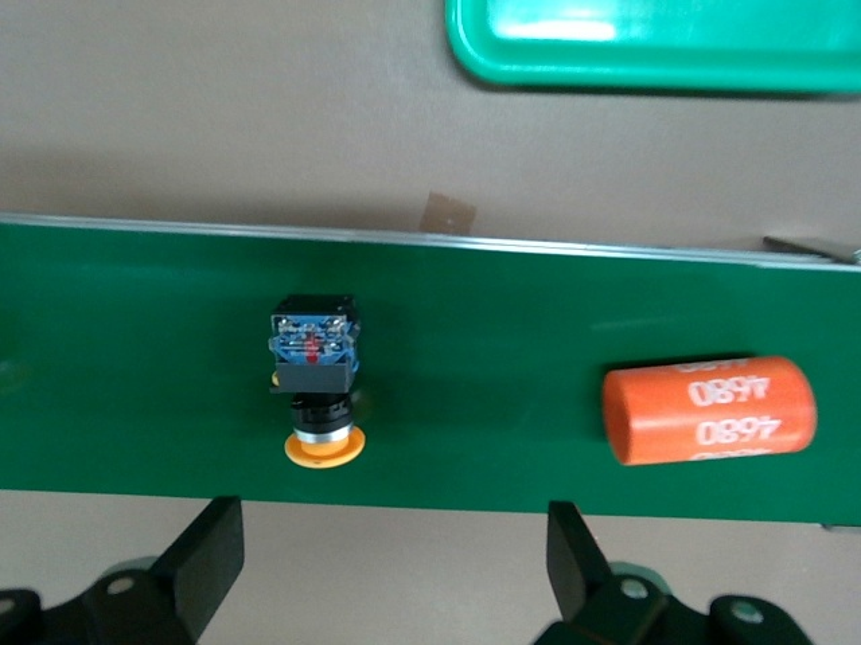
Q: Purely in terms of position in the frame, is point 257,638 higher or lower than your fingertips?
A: Lower
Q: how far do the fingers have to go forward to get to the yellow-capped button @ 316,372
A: About 6.5 cm
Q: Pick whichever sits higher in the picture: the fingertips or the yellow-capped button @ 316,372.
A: The yellow-capped button @ 316,372
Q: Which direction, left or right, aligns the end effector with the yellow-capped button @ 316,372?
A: Left
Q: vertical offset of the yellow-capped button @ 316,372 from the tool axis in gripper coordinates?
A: 3.2 cm up
